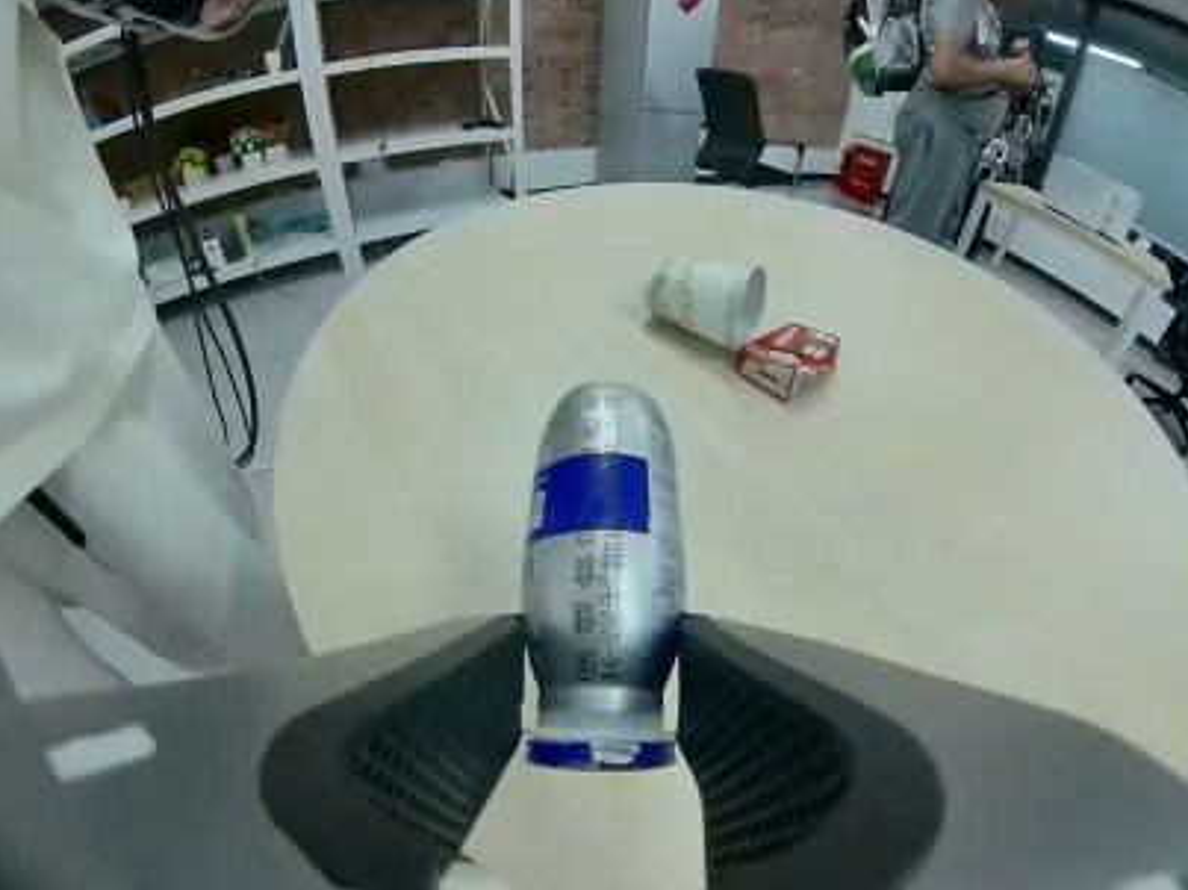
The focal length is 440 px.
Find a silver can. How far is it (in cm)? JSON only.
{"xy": [599, 587], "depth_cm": 10.9}
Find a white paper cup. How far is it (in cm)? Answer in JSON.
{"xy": [700, 299], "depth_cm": 35.5}
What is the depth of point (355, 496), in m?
0.25
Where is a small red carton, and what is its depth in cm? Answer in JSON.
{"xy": [785, 361], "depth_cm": 34.0}
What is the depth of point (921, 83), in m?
1.16
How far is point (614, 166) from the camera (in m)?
2.86
